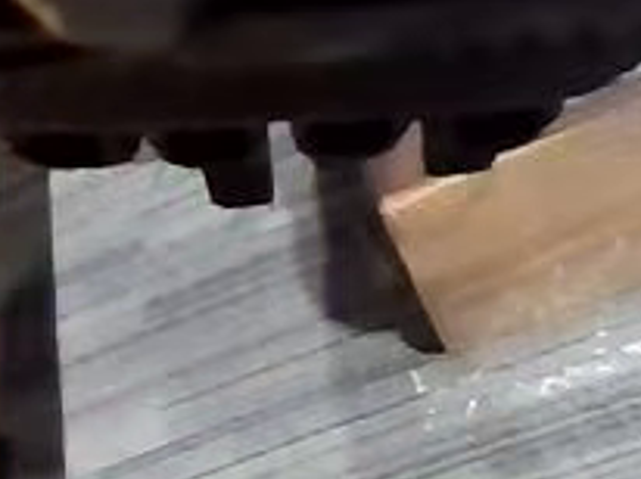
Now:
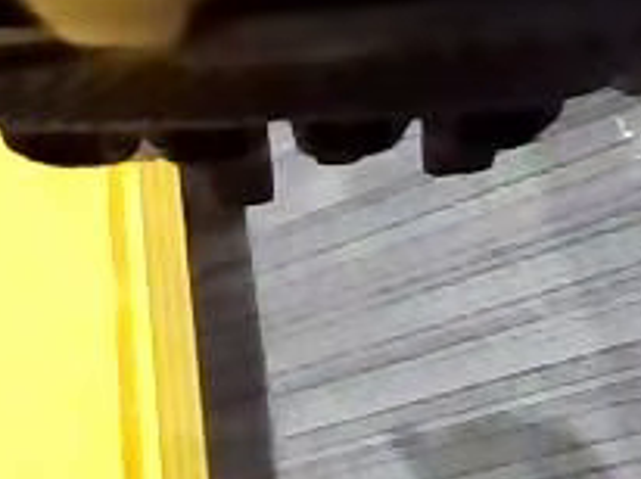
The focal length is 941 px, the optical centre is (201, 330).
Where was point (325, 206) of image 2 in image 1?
[145, 451]
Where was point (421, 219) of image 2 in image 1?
[236, 466]
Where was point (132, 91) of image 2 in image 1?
on the gripper
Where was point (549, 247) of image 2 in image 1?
out of view
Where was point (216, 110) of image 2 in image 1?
on the gripper
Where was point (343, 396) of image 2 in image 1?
out of view
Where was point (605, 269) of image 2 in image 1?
out of view
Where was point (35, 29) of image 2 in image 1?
on the gripper
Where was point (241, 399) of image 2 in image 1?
out of view
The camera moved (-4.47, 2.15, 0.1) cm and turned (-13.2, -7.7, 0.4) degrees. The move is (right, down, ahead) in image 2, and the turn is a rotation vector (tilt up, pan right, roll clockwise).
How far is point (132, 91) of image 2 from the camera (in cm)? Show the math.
Match in image 1: it moves with the camera, so can't triangulate
Estimated depth ≈ 7.4 cm
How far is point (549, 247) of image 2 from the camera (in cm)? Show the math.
Match in image 1: out of view, so can't triangulate
Estimated depth ≈ 64.2 cm
